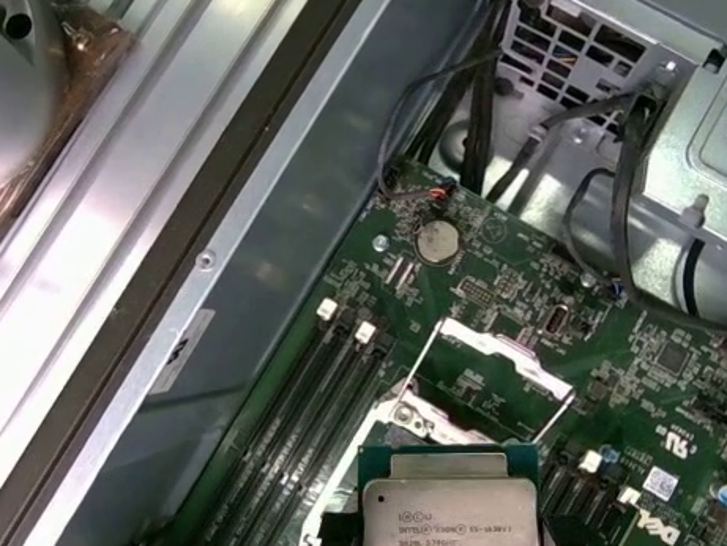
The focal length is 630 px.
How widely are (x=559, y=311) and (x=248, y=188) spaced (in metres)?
0.173

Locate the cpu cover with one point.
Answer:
(522, 365)

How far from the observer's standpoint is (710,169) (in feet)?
0.693

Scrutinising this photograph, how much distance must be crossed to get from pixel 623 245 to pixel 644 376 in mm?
78

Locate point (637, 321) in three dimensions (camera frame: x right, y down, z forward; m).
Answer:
(0.130, 0.023, 0.287)

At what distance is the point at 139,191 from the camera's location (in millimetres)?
343

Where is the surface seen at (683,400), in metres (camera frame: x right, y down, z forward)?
(0.149, 0.059, 0.281)

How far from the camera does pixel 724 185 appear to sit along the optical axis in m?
0.210

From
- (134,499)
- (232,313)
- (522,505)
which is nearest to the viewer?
(522,505)

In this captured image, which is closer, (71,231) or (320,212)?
(320,212)

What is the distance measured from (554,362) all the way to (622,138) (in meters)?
0.111

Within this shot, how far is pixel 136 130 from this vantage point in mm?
349

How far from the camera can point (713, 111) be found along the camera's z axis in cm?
21.3

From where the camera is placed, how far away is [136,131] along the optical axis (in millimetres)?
349

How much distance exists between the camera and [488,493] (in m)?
0.142

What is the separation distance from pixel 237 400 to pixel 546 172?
188 mm

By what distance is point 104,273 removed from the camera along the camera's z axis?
13.35 inches

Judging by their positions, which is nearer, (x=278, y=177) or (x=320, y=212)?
(x=278, y=177)
